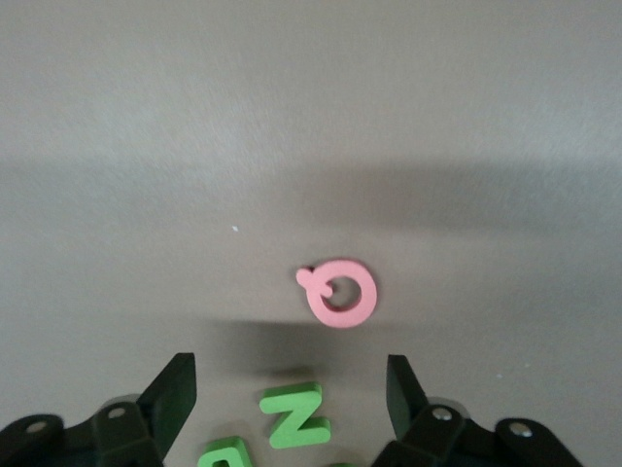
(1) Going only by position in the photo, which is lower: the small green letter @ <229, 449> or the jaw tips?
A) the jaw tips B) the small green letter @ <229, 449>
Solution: B
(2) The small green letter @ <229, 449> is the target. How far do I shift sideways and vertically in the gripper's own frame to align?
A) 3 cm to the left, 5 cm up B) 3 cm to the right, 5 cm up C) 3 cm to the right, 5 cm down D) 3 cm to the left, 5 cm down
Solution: D
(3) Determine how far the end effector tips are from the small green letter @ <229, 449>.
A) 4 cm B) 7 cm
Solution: B
